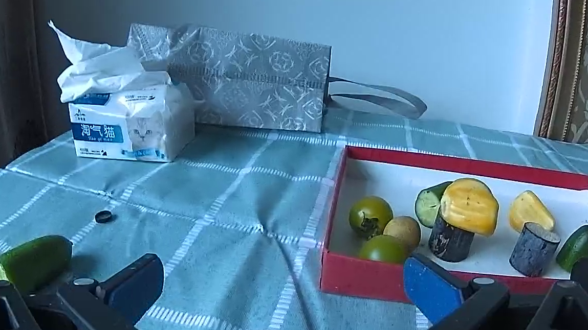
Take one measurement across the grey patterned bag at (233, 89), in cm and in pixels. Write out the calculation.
Real span ≈ 12.2 cm
Edges: (229, 125), (241, 34)
Span in the image = √((241 - 229)² + (125 - 34)²) = 92 px
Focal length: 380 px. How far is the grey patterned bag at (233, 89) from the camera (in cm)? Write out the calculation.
Distance = focal length · real span / span in the image = 380 · 12.2 / 92 = 50.4 cm
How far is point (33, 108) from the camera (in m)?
0.91
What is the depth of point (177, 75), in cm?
49.0
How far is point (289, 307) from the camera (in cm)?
23.0
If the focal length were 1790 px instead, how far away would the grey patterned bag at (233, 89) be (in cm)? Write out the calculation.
Distance = focal length · real span / span in the image = 1790 · 12.2 / 92 = 237.4 cm
